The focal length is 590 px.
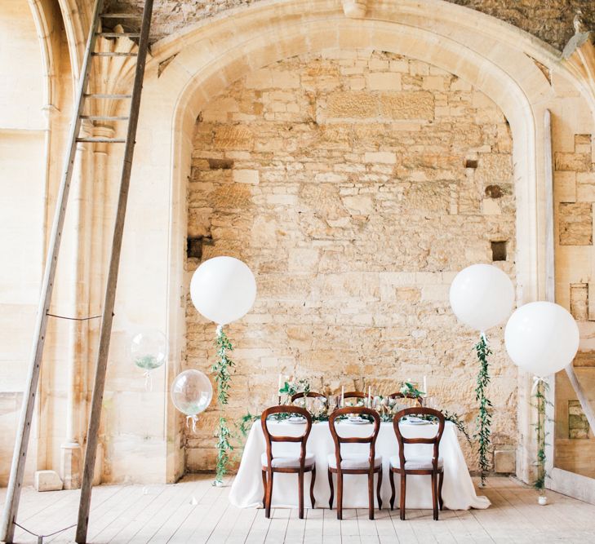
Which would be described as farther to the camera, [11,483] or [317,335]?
[317,335]

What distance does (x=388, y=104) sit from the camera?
6.25 metres

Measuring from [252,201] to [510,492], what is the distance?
3.69 metres

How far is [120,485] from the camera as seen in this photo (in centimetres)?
535

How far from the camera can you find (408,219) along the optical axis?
6121 mm

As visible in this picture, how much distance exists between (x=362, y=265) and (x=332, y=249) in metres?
0.35

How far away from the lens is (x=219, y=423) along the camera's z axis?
5.92 meters

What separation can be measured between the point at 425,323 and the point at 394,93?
245 cm

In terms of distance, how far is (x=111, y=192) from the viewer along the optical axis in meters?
5.61

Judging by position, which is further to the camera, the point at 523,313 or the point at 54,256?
the point at 523,313

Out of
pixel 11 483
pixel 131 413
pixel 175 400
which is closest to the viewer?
pixel 11 483

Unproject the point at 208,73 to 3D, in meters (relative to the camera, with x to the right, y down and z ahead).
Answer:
(-0.89, -1.98, 5.90)

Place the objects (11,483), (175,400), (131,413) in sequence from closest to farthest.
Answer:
(11,483)
(175,400)
(131,413)

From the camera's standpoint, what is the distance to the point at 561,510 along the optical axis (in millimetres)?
4621

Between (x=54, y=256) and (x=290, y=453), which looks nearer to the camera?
(x=54, y=256)

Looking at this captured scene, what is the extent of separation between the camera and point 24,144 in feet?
18.7

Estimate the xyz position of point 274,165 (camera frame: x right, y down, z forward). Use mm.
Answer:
(-240, -1114, 6203)

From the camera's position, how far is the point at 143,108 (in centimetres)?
573

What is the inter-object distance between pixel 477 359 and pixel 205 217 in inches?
123

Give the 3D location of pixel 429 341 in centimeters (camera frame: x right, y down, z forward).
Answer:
(134, 71, 601)

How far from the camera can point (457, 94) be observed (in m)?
6.26

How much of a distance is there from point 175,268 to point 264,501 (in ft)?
7.47

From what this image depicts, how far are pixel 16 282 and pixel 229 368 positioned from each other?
2.19 m
